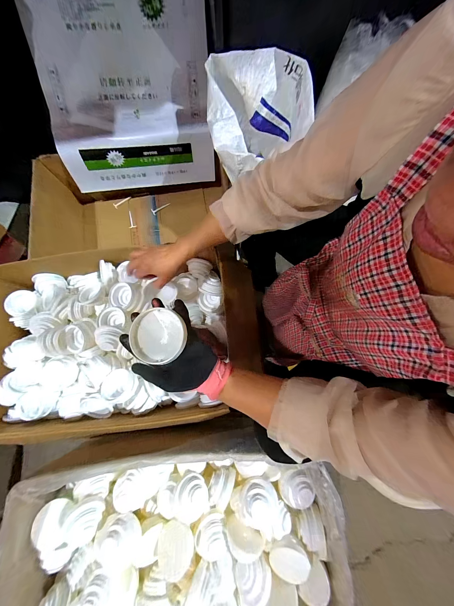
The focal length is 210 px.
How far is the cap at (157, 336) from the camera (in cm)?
33.6
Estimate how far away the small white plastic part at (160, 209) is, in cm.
97.6
